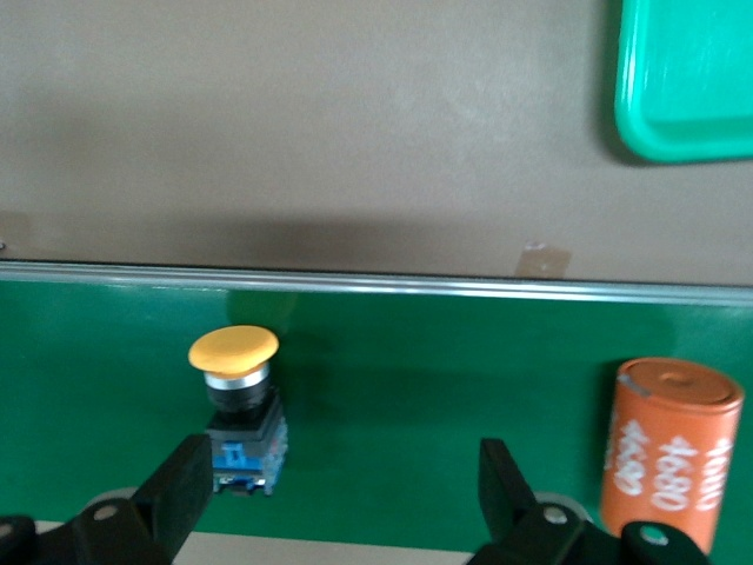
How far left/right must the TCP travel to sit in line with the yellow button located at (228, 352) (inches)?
2.3 in to the left
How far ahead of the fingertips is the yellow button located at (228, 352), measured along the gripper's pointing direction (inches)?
About 1.8 in
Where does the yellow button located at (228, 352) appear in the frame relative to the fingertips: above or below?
Above
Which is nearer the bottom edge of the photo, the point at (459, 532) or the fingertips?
The point at (459, 532)
